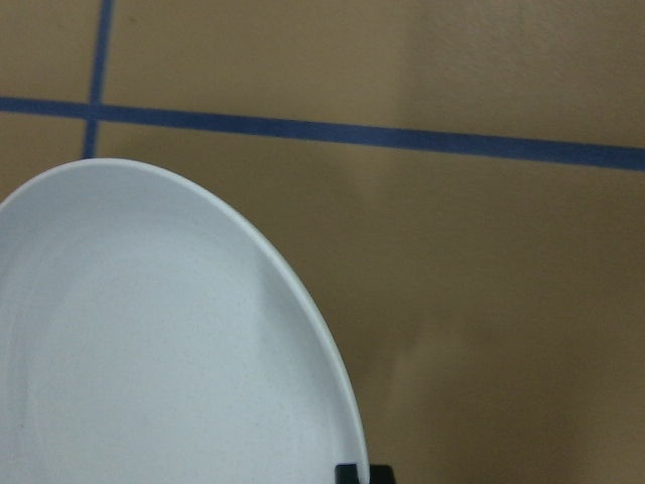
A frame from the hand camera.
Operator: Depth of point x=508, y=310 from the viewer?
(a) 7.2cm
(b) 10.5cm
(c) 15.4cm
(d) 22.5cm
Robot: (d)
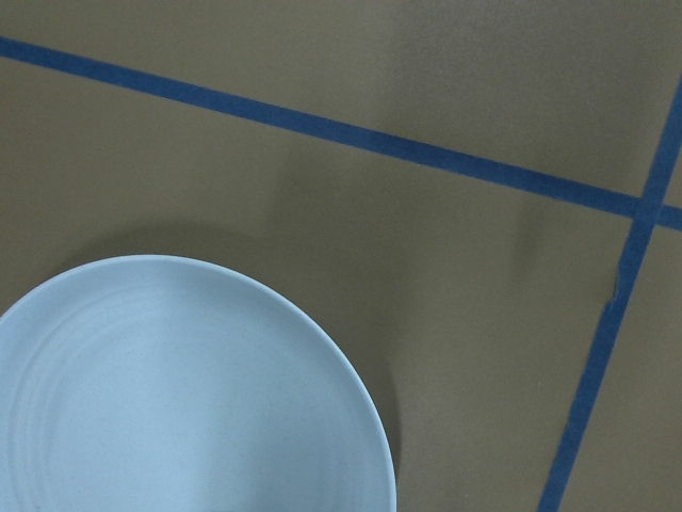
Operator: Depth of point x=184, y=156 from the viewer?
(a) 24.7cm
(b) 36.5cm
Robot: (a)
